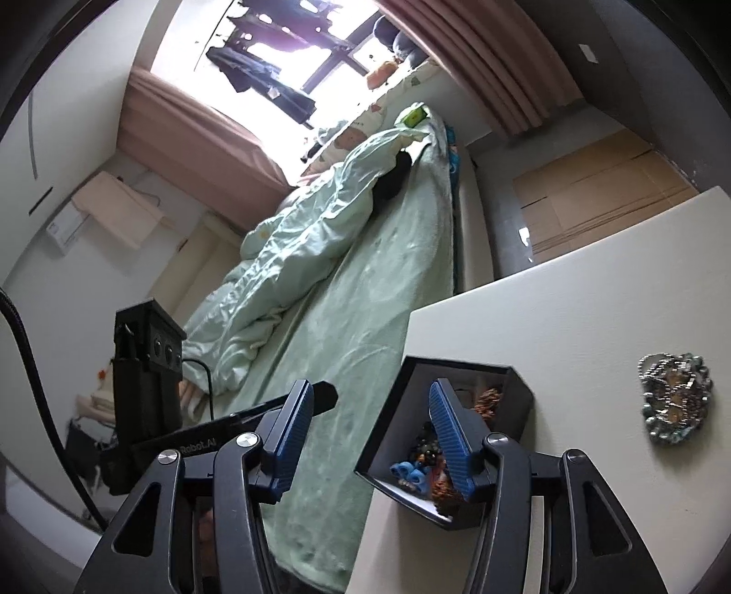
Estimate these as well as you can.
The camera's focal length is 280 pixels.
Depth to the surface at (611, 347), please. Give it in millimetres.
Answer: 157
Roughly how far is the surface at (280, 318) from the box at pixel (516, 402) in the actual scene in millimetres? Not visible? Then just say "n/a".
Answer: 767
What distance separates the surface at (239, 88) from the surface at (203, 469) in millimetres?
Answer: 2361
